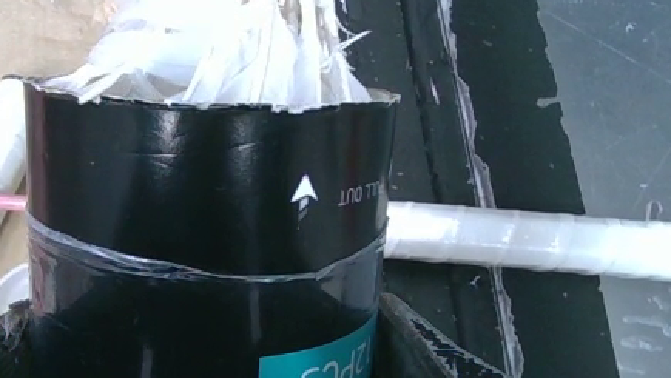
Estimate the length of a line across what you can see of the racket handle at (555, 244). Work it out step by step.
Real size ≈ 2.5 cm
Edges: (554, 270), (558, 215)
Size in pixels = √((558 - 554)² + (270 - 215)²) = 55 px
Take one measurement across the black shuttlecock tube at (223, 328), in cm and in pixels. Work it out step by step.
Real size ≈ 5.8 cm
Edges: (30, 322), (372, 333)
Size in pixels = √((372 - 30)² + (333 - 322)²) = 342 px
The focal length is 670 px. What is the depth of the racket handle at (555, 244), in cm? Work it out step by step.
Depth = focal length · real size / size in pixels = 670 · 2.5 / 55 = 30.5 cm
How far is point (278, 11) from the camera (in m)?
0.106
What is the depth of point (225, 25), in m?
0.102
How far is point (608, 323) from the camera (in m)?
0.307
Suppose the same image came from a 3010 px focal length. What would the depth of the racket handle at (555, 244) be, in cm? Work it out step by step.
Depth = focal length · real size / size in pixels = 3010 · 2.5 / 55 = 136.8 cm
